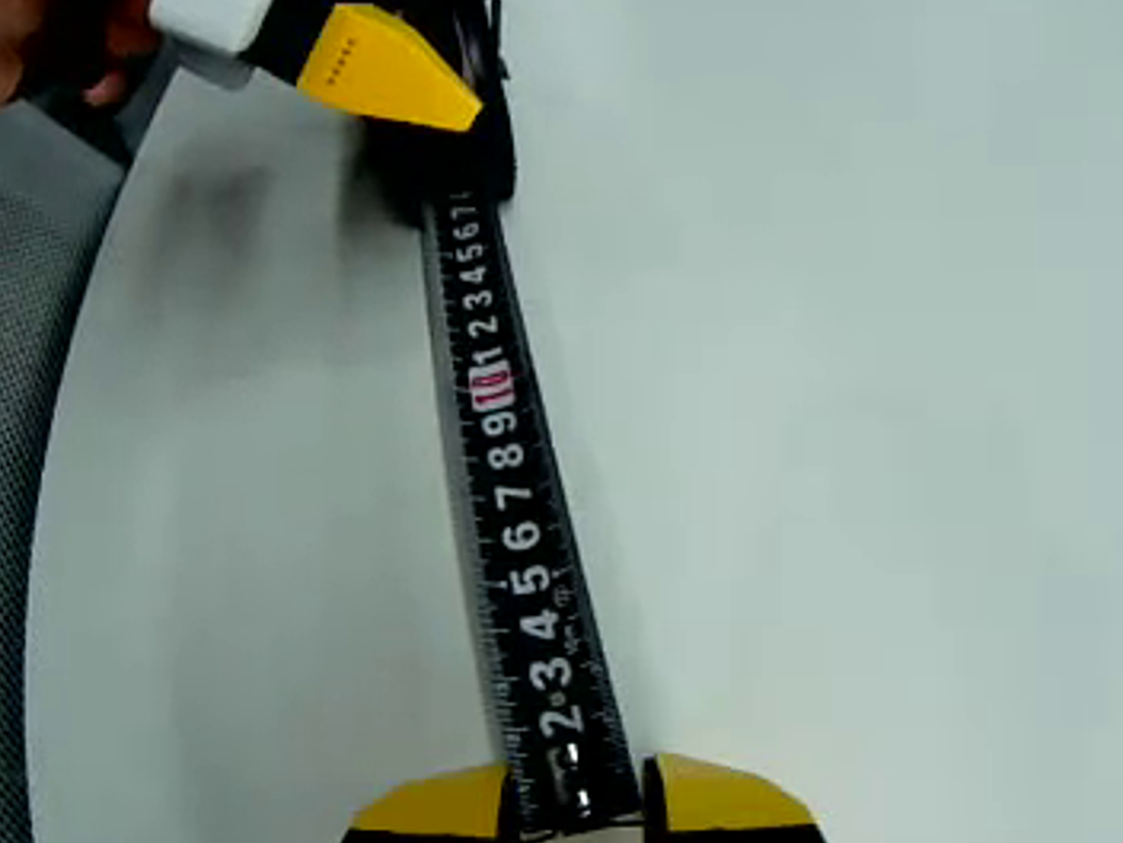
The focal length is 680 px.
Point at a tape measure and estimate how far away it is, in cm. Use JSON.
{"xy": [537, 637], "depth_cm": 12.1}
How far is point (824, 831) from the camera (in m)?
0.12
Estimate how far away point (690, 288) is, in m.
0.19
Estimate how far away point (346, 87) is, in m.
0.15
